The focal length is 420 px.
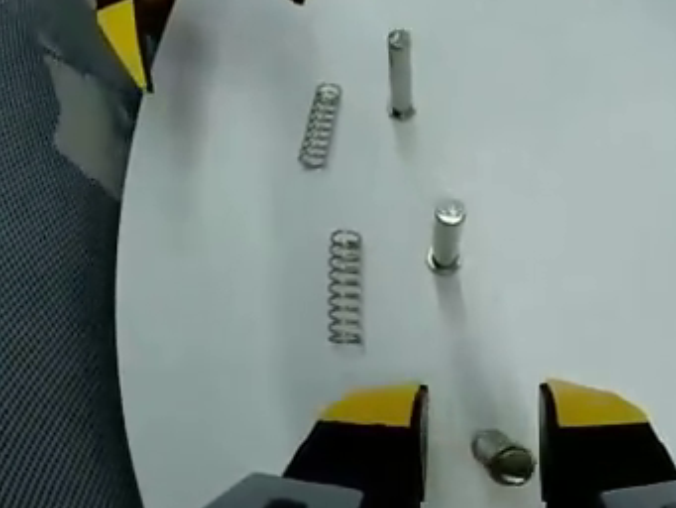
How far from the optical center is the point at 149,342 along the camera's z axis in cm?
21.7

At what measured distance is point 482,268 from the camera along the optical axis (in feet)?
0.638

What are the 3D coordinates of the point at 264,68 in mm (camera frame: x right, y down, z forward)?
(-57, -124, 271)

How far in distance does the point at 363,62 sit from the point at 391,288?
15.3 centimetres

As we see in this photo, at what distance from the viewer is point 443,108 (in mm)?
232

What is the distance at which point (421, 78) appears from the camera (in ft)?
0.799

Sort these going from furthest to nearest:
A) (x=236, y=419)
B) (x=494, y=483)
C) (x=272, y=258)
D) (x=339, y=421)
(x=272, y=258), (x=236, y=419), (x=494, y=483), (x=339, y=421)

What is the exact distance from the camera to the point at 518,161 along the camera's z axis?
21.1 centimetres

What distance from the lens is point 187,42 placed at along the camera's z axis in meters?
0.304

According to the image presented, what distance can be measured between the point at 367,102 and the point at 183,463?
23.0 centimetres

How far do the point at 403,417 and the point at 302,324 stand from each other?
0.114 meters

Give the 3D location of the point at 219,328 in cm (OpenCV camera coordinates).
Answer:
(-6.3, 3.8, 21.1)

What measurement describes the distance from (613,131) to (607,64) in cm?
6.4

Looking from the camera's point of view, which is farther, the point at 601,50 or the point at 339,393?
the point at 601,50

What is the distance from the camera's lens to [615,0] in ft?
0.811

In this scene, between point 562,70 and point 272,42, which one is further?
point 272,42

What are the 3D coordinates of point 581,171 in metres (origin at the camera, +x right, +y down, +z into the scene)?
(0.134, -0.045, 0.202)

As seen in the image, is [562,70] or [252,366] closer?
[252,366]

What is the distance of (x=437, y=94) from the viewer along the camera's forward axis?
237mm

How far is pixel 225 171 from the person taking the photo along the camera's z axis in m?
0.245

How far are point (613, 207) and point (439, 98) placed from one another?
0.122m

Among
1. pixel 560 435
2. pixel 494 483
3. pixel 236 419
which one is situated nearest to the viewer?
pixel 560 435

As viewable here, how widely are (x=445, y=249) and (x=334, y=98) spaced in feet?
0.414
